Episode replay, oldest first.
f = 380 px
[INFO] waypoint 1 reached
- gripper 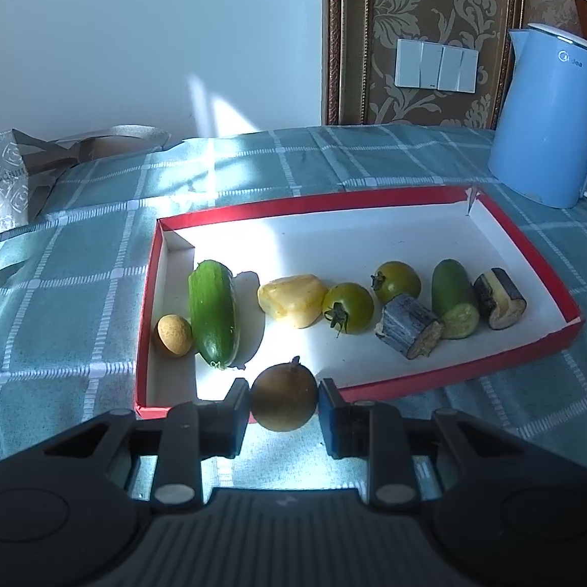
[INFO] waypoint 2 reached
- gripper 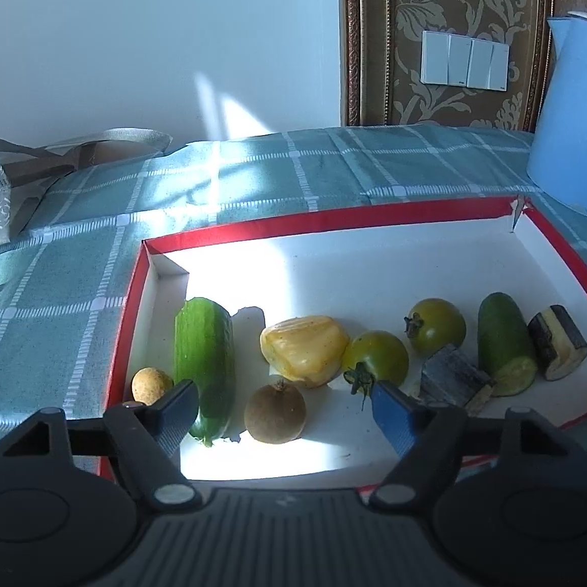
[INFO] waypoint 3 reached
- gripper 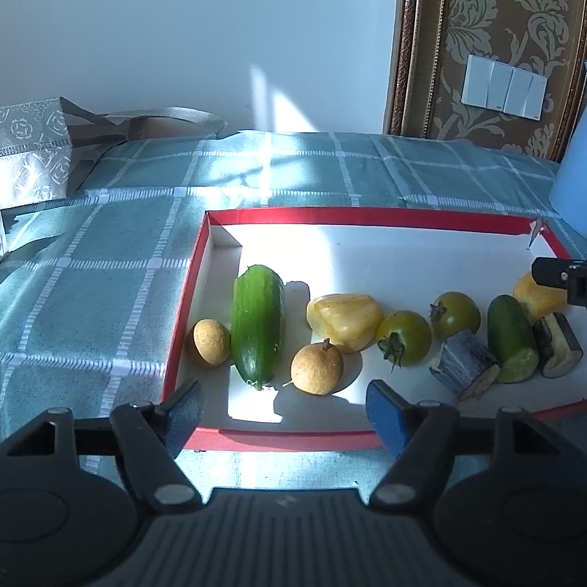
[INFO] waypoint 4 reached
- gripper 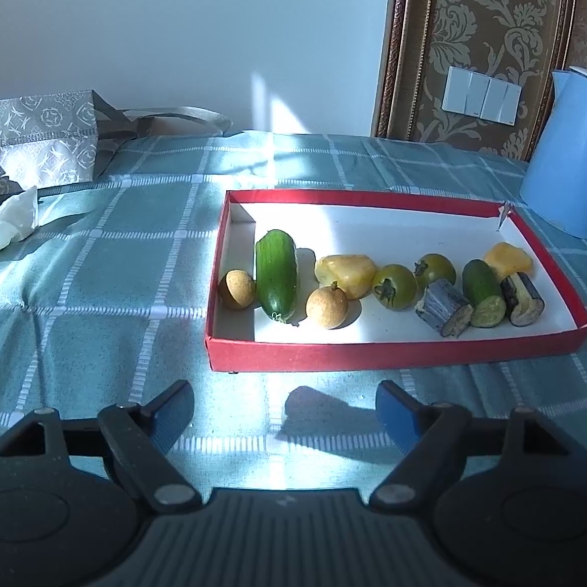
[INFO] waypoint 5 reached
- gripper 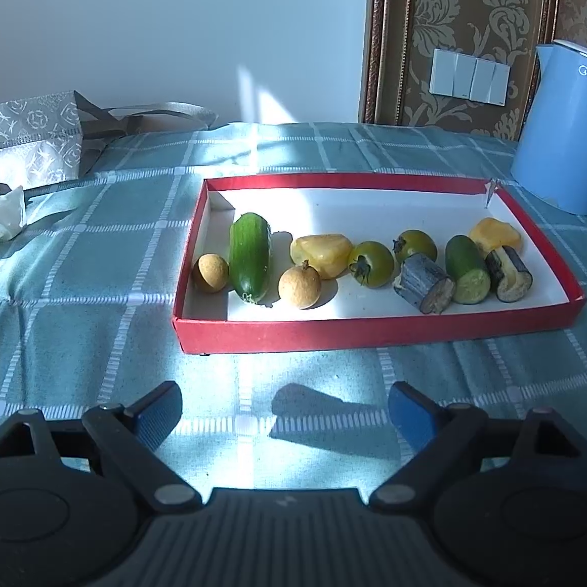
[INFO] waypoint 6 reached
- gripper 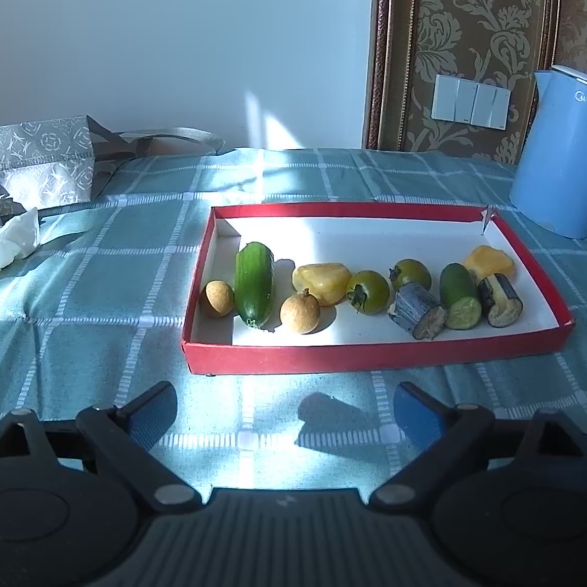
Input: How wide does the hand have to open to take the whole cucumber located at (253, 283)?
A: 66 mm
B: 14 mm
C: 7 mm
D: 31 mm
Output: D
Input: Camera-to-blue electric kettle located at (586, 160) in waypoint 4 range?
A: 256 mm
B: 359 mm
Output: B
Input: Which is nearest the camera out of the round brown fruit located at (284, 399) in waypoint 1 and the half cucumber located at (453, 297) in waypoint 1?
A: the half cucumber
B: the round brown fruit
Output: B
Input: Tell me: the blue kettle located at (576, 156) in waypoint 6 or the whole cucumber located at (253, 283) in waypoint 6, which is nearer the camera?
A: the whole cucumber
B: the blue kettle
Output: A
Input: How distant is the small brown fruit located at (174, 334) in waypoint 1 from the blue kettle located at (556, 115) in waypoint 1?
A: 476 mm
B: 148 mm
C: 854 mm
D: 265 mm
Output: A
